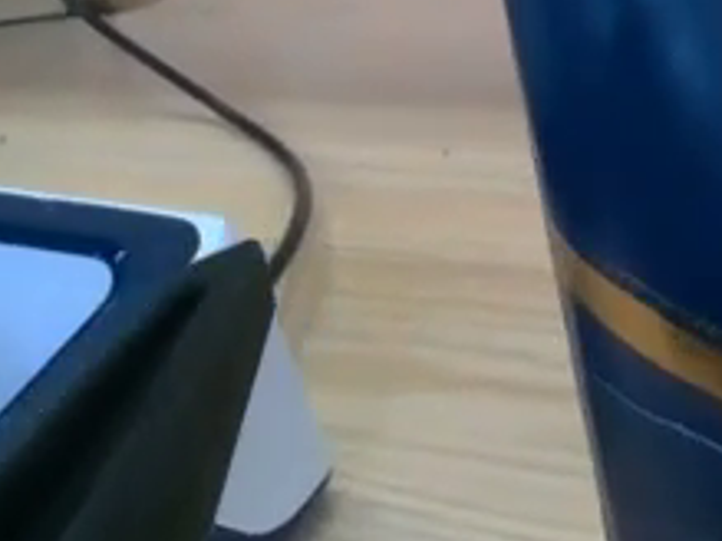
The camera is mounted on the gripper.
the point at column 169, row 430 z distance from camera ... 9.5 centimetres
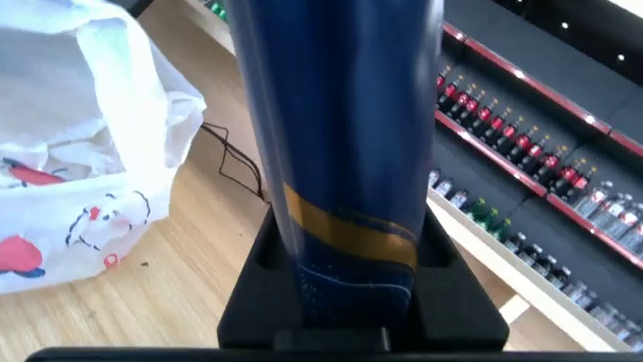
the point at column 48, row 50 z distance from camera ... 34.9 centimetres
